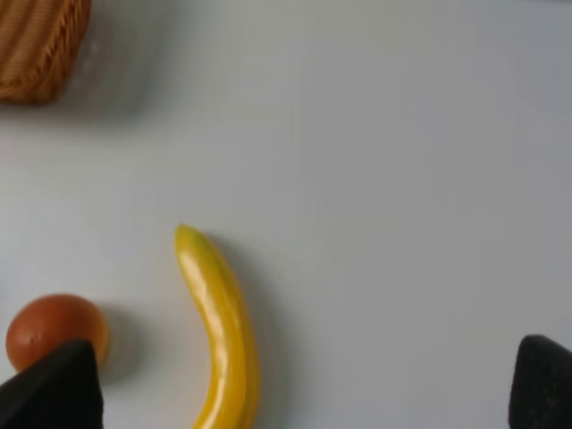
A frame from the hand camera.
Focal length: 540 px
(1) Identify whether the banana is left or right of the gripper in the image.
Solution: Left
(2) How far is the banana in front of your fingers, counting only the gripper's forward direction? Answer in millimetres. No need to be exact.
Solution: About 192 millimeters
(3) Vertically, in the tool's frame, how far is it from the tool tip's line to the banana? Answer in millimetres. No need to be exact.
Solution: Down by 177 millimeters
